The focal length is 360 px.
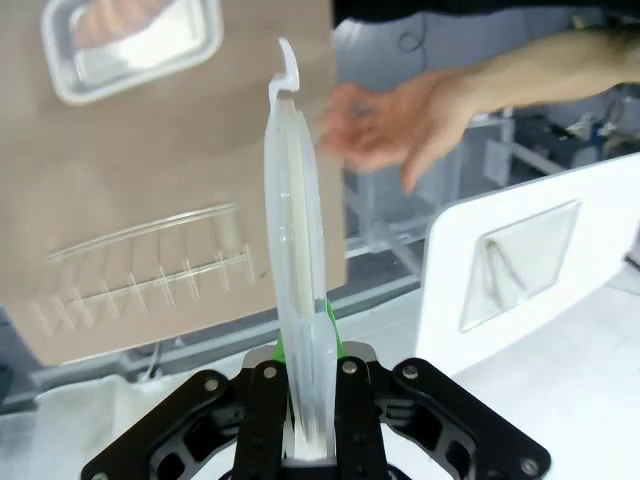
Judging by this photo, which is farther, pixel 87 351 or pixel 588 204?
pixel 588 204

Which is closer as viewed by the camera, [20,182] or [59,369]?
[20,182]

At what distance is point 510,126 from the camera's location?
160.4cm

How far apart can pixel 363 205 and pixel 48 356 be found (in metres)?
1.094

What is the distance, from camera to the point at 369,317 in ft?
6.160

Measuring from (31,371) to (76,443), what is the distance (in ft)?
1.737

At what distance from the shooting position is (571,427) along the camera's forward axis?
115.1 centimetres

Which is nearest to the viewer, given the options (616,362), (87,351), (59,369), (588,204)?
(87,351)

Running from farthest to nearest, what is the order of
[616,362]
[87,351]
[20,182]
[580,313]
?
[580,313]
[616,362]
[87,351]
[20,182]

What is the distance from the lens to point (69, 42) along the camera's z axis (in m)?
0.308

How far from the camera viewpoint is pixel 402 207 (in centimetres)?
173.9

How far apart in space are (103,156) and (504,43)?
1780mm

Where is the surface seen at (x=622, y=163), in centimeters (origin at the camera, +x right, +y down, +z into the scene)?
(91.8, -25.4, 81.1)

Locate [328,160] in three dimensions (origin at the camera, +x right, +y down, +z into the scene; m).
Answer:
(0.011, -0.123, 0.510)

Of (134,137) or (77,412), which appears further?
(77,412)

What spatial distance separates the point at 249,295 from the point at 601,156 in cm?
277.1

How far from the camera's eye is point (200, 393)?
0.314 ft

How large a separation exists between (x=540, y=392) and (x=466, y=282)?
1032mm

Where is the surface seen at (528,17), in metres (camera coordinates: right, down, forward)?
(1.057, -1.166, 1.368)

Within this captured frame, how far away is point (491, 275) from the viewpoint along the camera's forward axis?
0.790 meters

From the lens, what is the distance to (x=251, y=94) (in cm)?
42.8

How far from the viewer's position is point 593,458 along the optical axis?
100.3 cm

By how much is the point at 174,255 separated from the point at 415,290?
5.567ft
